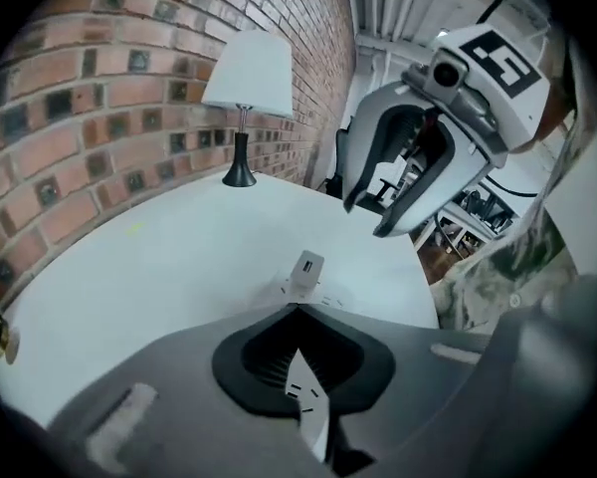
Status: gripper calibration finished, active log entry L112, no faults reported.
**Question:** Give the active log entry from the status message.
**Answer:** L112

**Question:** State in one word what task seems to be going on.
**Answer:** plugging

**Question:** Depth to point (360, 284), please. Answer in cm. Digits only.
**Answer:** 20.2

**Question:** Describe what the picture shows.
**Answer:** A wrist-style camera view shows a gripper holding a white piece with slots near a small white block-shaped item on a white table, with a lamp by a brick wall and a second gripper at the upper right.

**Question:** From where this photo was taken, how far away is the table seen at (364, 217)? Answer in cm. Digits only.
**Answer:** 37.7

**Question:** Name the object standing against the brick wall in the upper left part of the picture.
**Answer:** a table lamp

